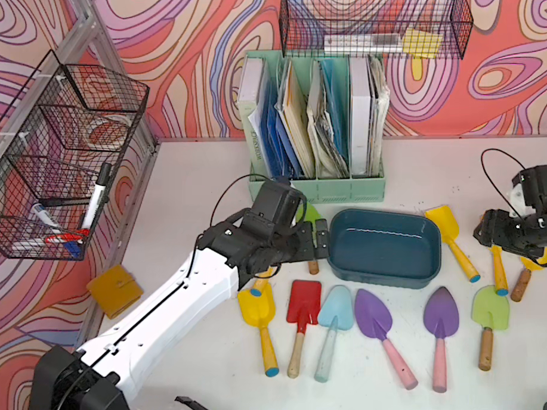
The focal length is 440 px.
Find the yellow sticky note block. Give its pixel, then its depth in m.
(116, 289), 0.940 m
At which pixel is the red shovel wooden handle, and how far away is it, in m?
(303, 297), 0.928 m
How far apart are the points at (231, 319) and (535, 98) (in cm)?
95.0
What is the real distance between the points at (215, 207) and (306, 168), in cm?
39.6
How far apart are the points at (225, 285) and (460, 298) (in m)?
0.579
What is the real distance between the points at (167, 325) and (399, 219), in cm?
60.5
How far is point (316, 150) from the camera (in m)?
1.030
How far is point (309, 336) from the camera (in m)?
0.883
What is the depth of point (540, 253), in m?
0.780
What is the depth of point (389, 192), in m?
1.118
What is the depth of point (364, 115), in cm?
99.0
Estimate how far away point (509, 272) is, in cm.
96.1
